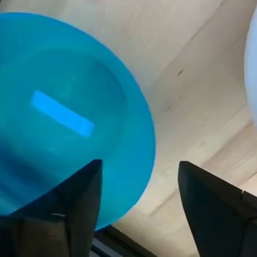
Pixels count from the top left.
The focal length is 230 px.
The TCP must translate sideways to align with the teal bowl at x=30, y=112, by 6.7 centimeters left.
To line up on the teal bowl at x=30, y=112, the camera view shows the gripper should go up.
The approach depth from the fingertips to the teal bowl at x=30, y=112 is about 4.8 centimeters.
